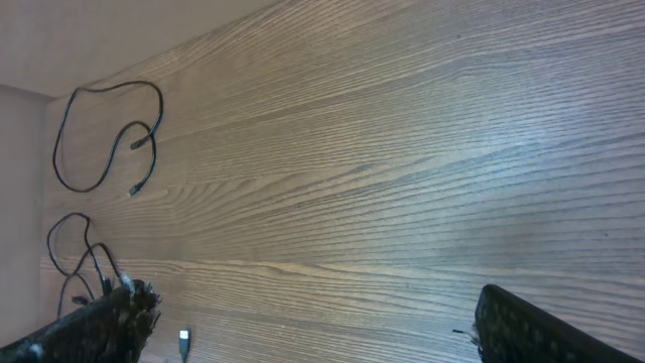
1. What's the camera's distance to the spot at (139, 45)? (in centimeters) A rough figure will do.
About 59 cm
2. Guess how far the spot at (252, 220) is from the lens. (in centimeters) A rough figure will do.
About 48 cm
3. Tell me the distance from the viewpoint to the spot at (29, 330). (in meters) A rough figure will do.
About 0.76 m
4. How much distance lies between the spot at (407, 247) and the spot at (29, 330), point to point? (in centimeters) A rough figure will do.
About 91 cm
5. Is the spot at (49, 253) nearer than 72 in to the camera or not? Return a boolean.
True
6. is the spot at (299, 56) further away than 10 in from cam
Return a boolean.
True
